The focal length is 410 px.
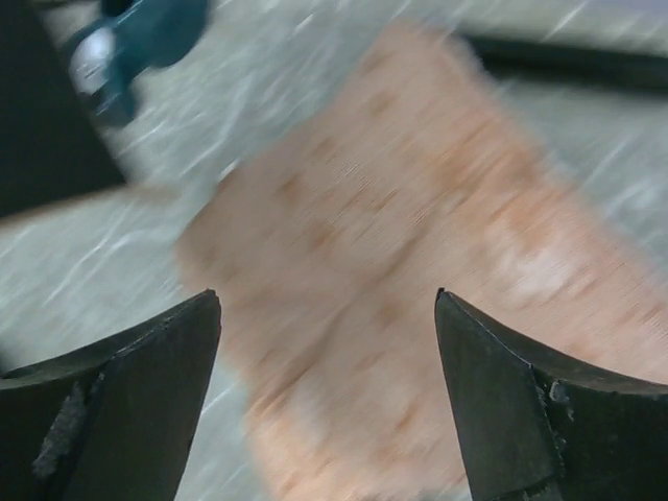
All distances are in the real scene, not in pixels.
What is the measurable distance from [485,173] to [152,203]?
1.423 ft

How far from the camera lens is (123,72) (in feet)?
1.821

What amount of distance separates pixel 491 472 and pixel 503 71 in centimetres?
37.0

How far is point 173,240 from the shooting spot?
0.516 metres

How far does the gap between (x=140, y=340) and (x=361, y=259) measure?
0.241 m

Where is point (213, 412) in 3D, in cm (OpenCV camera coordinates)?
(-14.4, 18.4, 45.7)

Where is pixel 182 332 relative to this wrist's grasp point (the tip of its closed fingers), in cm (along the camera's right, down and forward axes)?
(-3.9, 0.5, -3.6)

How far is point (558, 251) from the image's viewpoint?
0.859 ft

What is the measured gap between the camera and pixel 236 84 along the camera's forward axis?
0.511 metres

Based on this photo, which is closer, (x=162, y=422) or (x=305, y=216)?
(x=162, y=422)

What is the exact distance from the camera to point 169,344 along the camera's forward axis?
0.106 metres

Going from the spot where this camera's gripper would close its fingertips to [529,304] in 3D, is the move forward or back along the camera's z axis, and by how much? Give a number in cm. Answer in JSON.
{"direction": "forward", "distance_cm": 11.2}

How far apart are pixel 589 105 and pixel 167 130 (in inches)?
19.27

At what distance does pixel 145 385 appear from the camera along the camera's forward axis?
0.306ft

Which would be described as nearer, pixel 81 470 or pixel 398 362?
pixel 81 470

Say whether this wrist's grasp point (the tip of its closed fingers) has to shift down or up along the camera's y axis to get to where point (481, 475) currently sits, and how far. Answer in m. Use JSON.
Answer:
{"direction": "down", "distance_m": 0.038}

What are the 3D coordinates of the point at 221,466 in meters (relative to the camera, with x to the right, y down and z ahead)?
(-0.131, 0.237, 0.443)

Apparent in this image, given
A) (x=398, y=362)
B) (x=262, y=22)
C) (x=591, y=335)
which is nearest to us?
(x=591, y=335)

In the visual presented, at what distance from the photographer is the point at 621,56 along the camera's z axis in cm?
33.6

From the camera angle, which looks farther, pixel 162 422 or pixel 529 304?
pixel 529 304

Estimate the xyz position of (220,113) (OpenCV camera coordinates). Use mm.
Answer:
(-153, -170, 515)

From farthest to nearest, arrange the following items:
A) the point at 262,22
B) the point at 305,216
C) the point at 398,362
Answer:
the point at 262,22
the point at 305,216
the point at 398,362

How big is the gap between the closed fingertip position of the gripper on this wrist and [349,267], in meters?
0.184

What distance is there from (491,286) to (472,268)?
0.017m

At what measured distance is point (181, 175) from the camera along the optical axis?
0.527 meters

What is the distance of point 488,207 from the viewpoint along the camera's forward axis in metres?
0.284

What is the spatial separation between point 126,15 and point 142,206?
0.776 ft
